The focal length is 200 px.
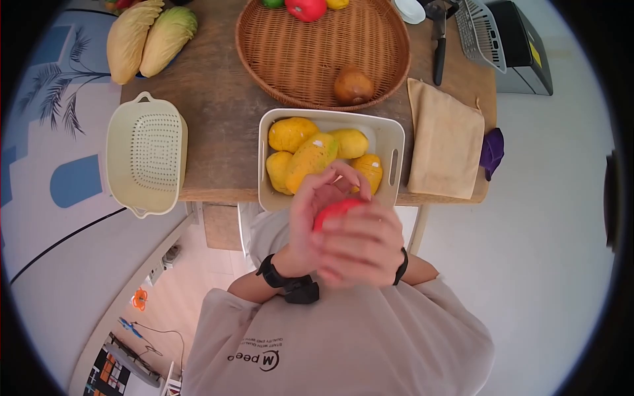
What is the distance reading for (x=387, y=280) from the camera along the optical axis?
0.191 metres

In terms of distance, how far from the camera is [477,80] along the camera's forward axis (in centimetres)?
34.6

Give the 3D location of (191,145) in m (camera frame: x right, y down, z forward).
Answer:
(-0.247, -0.114, 0.358)

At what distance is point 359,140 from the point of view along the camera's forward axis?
1.096 feet

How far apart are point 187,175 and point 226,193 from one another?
0.097 meters

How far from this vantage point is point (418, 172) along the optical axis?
0.425 meters

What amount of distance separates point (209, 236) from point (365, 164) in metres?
1.100

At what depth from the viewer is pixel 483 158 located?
0.431 metres

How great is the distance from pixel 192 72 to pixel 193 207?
108.1 cm

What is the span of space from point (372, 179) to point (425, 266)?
22.4 cm

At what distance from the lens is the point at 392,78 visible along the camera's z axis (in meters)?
0.359

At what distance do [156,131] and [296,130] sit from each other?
1.076 ft

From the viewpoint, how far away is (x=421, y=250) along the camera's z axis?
138.3 cm

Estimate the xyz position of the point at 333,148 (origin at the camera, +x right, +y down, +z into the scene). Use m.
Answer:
(0.036, -0.081, 0.305)

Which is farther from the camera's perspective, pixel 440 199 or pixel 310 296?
pixel 440 199

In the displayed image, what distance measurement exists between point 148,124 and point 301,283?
0.468 metres

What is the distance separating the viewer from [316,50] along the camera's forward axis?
32.6cm

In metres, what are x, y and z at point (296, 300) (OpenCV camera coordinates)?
(-0.022, 0.156, 0.291)

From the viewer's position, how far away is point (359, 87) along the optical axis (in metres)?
0.299
